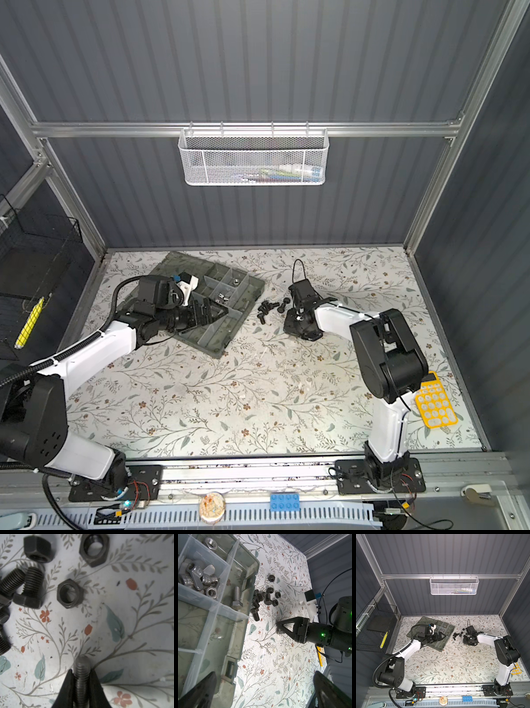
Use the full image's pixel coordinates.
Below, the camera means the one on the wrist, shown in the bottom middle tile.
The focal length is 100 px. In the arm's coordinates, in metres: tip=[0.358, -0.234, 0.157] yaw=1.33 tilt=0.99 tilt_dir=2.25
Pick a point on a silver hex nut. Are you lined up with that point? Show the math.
Silver hex nut: pixel (211, 543)
Spot straight below the gripper: (215, 663)
Offset right in the picture ≈ -0.041 m
Offset up in the picture ≈ 0.230 m
Picture right, in the arm's axes = (cos(yaw), sin(yaw)) = (cos(1.33), sin(1.33)) = (0.238, 0.971)
Picture up, in the arm's axes = (-sin(yaw), cos(yaw)) = (-0.971, 0.238)
Move = offset right × picture right + offset up × picture up = -0.041 × (0.238, 0.971) + 0.230 × (-0.971, 0.238) = (-0.233, 0.015) m
Goal = tip + move = (0.358, -0.234) + (-0.233, 0.015) = (0.125, -0.219) m
Distance to move = √((-0.233)² + 0.015²) = 0.233 m
Lined up (within 0.02 m)? 0.233 ≥ 0.02, so no
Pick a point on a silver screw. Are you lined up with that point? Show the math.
Silver screw: pixel (236, 597)
Spot straight below the gripper: (215, 663)
Offset right in the picture ≈ 0.024 m
Offset up in the picture ≈ 0.133 m
Picture right, in the arm's axes = (cos(yaw), sin(yaw)) = (cos(1.33), sin(1.33)) = (0.238, 0.971)
Picture up, in the arm's axes = (-sin(yaw), cos(yaw)) = (-0.971, 0.238)
Move = offset right × picture right + offset up × picture up = 0.024 × (0.238, 0.971) + 0.133 × (-0.971, 0.238) = (-0.123, 0.055) m
Goal = tip + move = (0.358, -0.234) + (-0.123, 0.055) = (0.235, -0.179) m
Distance to move = √((-0.123)² + 0.055²) = 0.135 m
Lined up (within 0.02 m)? 0.135 ≥ 0.02, so no
